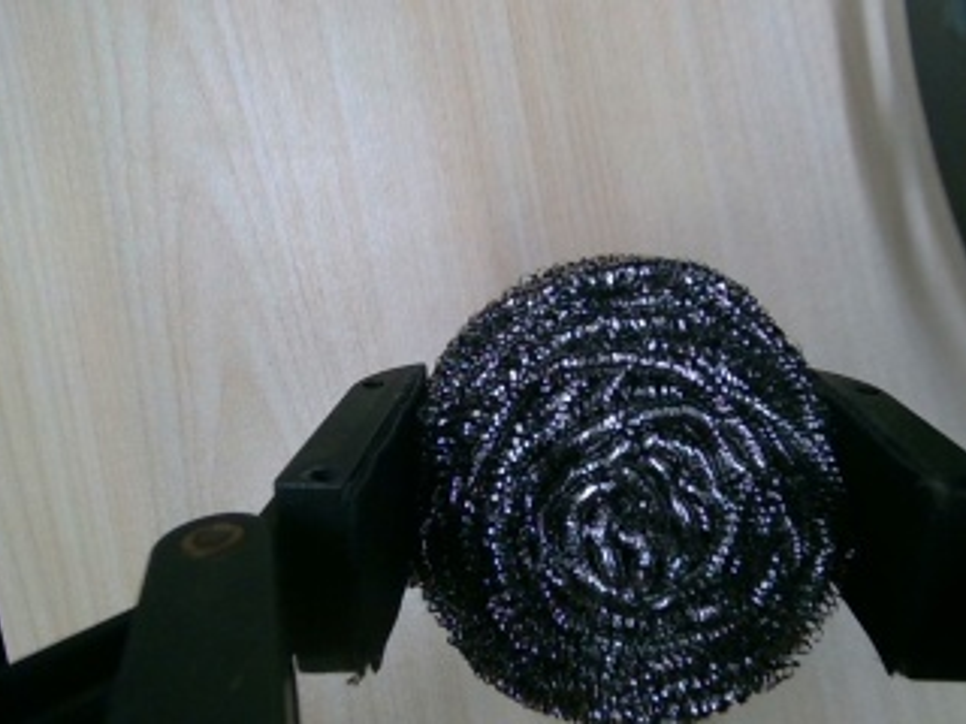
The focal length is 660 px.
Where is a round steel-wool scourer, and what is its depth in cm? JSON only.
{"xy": [632, 553], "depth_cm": 6.7}
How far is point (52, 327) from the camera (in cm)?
15.2
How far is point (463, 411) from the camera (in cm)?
7.2
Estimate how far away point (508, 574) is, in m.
0.069
